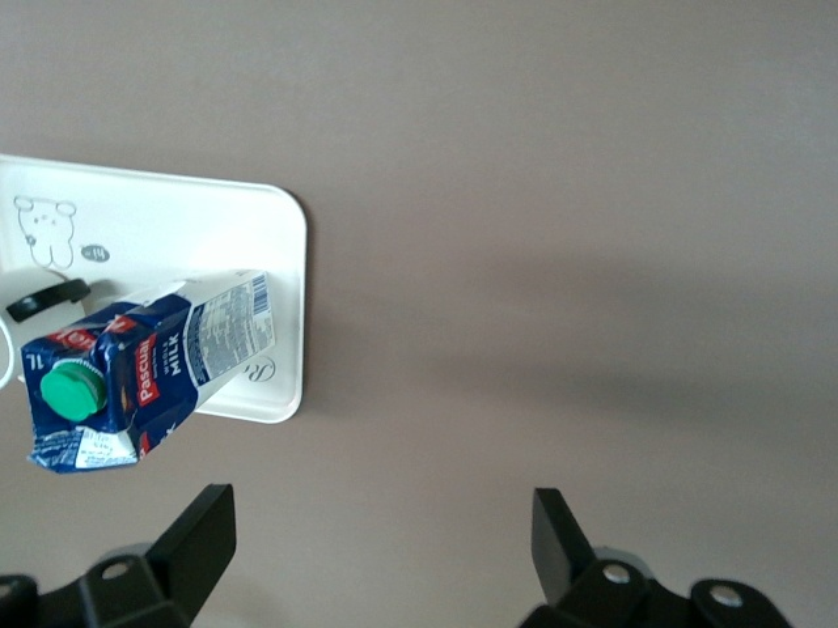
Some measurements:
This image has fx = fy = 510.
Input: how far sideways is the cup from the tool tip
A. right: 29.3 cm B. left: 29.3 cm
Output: B
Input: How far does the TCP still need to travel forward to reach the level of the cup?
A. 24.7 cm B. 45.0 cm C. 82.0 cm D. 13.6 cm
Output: A
